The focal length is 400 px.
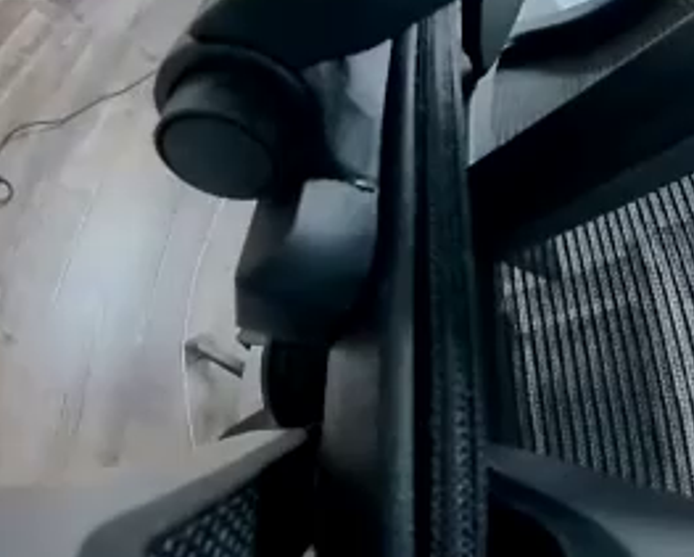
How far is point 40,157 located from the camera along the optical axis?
2.459 feet

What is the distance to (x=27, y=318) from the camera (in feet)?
2.205

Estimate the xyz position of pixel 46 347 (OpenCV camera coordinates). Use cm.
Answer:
(-58.6, 14.2, 68.1)

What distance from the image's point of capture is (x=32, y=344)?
2.188ft

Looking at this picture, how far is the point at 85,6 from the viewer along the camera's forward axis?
0.878 metres

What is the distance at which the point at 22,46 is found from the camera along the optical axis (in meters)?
0.752

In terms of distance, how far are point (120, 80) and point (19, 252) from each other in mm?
525

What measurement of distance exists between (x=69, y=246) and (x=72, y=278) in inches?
2.73

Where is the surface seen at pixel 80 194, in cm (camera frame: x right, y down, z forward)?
(-59.9, -17.9, 79.4)

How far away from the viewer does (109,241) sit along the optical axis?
0.813 m

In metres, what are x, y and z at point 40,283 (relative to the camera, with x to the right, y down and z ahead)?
(-0.617, 0.020, 0.702)

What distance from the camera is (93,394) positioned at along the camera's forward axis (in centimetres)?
71.6

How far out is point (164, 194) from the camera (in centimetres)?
92.7

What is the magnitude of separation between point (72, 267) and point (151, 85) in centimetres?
55.2

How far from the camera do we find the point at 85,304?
0.751 meters
